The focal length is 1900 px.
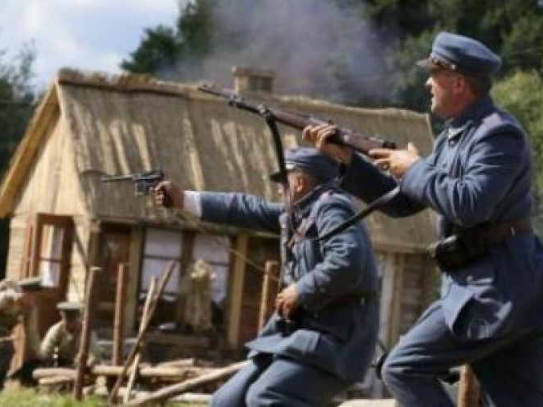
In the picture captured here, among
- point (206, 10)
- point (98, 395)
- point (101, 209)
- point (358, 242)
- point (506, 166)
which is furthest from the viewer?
point (206, 10)

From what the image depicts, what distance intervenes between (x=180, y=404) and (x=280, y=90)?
33425 mm

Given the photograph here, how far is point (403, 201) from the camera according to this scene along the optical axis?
744cm

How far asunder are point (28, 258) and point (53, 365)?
921cm

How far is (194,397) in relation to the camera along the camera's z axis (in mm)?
15035

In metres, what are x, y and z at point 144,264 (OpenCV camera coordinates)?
(-1.81, 0.87, 27.06)

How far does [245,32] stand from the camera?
163 feet

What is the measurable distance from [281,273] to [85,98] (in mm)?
18999

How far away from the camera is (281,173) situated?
8.65 meters

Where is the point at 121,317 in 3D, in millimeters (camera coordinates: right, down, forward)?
(-1350, 1031, 17132)

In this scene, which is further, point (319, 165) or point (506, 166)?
point (319, 165)

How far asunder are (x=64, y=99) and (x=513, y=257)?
2078cm

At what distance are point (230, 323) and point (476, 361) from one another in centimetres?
2008

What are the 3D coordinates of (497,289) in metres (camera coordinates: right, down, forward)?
(0.84, 0.32, 7.09)

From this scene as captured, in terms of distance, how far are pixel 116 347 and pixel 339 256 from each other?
934 centimetres

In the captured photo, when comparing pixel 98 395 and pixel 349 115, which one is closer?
pixel 98 395

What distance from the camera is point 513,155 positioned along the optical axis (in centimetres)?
703

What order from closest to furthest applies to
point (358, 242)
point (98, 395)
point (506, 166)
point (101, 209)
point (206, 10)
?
point (506, 166), point (358, 242), point (98, 395), point (101, 209), point (206, 10)

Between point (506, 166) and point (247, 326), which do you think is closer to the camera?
point (506, 166)

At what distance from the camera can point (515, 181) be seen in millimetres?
7101

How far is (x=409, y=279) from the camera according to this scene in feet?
96.0

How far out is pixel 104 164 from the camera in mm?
26810

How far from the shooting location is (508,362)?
7.24m
